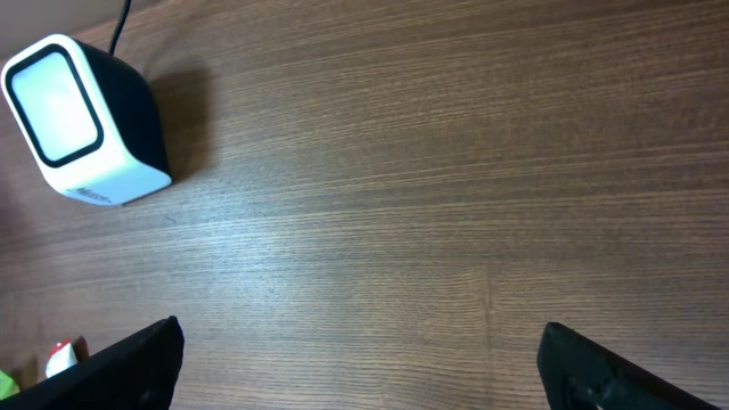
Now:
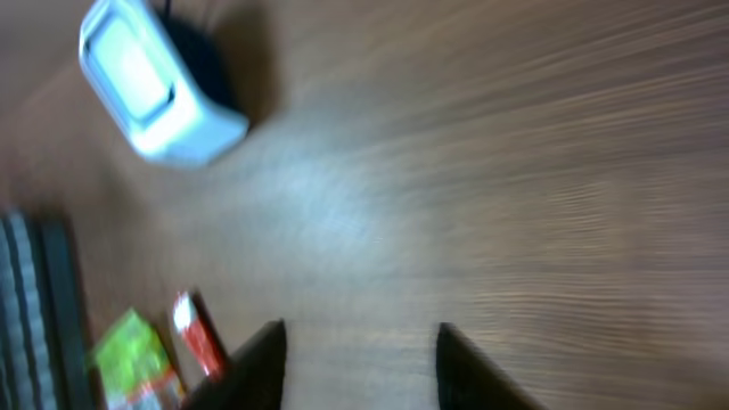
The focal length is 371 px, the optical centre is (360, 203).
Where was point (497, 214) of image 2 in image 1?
[387, 290]
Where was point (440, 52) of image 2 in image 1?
[355, 147]
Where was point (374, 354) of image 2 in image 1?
out of view
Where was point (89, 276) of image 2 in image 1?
out of view
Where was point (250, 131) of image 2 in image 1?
[174, 182]
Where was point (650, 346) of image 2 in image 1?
out of view
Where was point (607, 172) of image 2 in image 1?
[472, 266]
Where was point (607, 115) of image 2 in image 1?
[475, 221]
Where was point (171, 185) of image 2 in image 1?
[75, 220]
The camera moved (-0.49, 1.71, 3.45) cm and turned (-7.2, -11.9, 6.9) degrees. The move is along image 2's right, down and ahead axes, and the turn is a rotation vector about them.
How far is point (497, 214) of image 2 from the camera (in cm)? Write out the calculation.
Same point in image 1: (387, 290)
Lens distortion: small
With the camera's turn undone = (387, 290) rotated by (7.2, 11.9, -6.9) degrees = (473, 236)
Shift in x = 473 - 497 = -24 px
Pixels from centre = 473 - 360 = 113 px
Depth = (focal length * move right - pixels from centre * move ahead) / shift = (371 * (-0.49) - 113 * 3.45) / (-24) = (-181.79 - 389.85) / (-24) = -571.64 / (-24) = 23.8 cm
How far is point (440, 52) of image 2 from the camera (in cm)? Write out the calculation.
Same point in image 1: (355, 147)
Lens distortion: small
With the camera's turn undone = (355, 147) rotated by (7.2, 11.9, -6.9) degrees = (424, 93)
Shift in y = 93 - 52 = 41 px
Pixels from centre = 93 - 203 = -110 px
Depth = (focal length * move down - pixels from centre * move ahead) / shift = (371 * 1.71 - (-110) * 3.45) / 41 = (634.41 - (-379.5)) / 41 = 1013.91 / 41 = 24.7 cm
